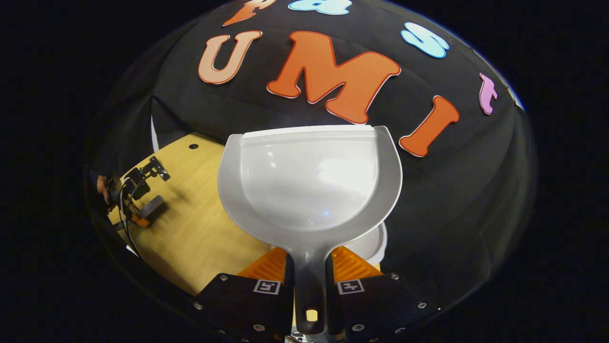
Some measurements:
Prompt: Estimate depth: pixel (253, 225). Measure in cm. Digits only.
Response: 13.7

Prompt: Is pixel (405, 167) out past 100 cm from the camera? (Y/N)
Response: N

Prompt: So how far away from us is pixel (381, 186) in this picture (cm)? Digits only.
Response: 15.1

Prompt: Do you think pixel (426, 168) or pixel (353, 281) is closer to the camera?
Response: pixel (353, 281)

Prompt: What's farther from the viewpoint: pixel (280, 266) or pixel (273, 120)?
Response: pixel (273, 120)

